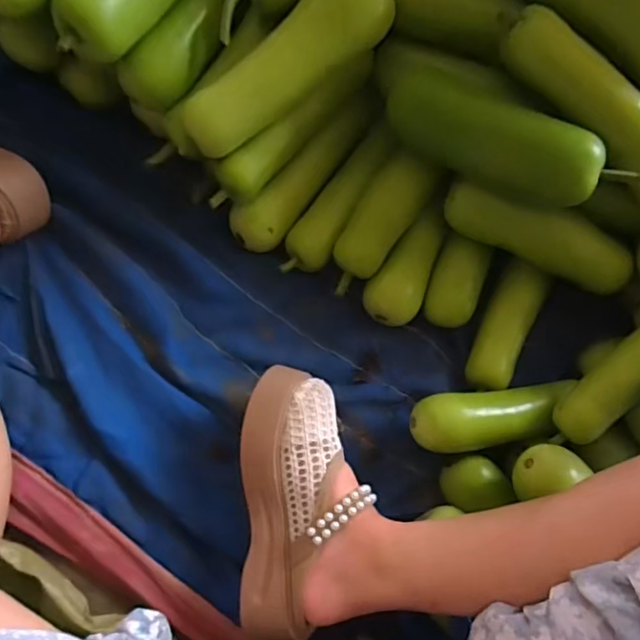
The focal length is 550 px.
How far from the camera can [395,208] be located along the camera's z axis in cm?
56.5

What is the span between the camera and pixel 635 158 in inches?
19.41

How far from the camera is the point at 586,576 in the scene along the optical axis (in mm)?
343

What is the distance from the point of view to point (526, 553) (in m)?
0.384

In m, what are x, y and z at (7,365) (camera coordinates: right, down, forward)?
(-0.309, 0.048, 0.561)

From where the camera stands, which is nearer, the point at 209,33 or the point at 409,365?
the point at 209,33

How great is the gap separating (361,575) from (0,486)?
0.953 feet

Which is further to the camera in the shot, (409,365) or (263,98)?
(409,365)

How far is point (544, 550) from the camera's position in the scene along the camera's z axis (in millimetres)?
375

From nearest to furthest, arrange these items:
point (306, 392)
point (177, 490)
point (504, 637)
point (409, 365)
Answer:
point (504, 637)
point (306, 392)
point (177, 490)
point (409, 365)

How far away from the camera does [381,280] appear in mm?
588

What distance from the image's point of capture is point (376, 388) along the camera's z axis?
60.0 cm

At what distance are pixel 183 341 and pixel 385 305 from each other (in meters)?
0.214

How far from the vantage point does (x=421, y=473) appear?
579mm

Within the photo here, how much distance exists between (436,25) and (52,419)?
51.6cm

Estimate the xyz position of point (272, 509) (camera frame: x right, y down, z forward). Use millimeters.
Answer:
(-44, 177, 492)

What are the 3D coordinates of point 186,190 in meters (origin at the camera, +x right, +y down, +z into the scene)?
(-0.137, -0.129, 0.607)

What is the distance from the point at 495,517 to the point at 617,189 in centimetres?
33.0

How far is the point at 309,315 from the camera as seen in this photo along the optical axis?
609 millimetres

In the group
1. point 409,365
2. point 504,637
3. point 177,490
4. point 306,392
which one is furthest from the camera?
point 409,365

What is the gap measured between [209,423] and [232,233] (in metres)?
0.200

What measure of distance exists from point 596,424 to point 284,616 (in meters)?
0.347

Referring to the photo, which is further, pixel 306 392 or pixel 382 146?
pixel 382 146
